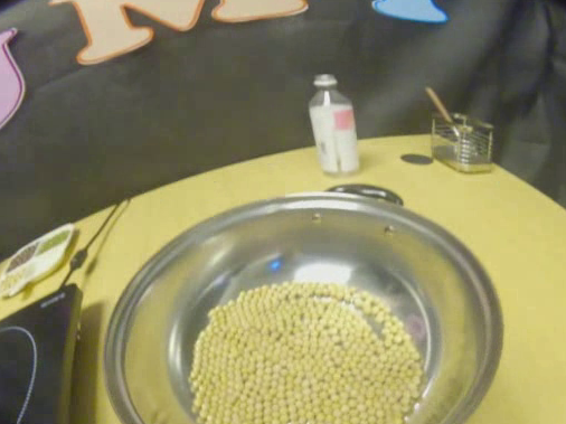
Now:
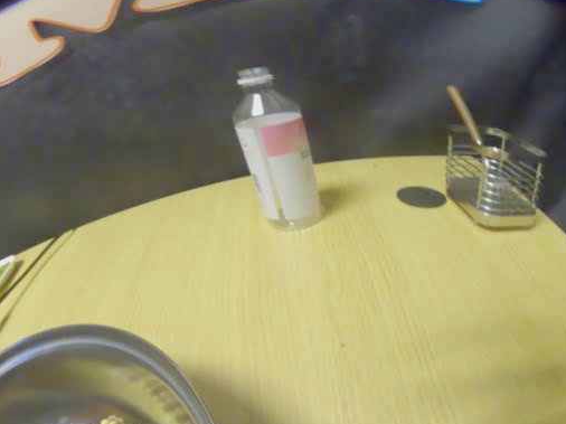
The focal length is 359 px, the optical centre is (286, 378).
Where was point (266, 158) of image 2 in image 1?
[334, 131]
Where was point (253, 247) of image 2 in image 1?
[326, 190]
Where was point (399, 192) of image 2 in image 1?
[402, 157]
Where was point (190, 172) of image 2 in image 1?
[236, 152]
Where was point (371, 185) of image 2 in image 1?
[380, 154]
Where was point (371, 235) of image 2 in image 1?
[395, 179]
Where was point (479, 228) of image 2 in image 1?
[460, 173]
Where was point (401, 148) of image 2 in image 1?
[391, 131]
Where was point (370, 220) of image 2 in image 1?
[391, 172]
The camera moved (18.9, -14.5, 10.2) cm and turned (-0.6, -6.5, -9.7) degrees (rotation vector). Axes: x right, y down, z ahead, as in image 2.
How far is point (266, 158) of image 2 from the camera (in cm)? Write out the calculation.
Match in image 1: (334, 131)
Lens distortion: too large to triangulate
Depth by eye ~ 25.8 cm
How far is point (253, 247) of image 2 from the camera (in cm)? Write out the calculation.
Match in image 1: (326, 190)
Lens distortion: too large to triangulate
Depth by eye ~ 33.0 cm
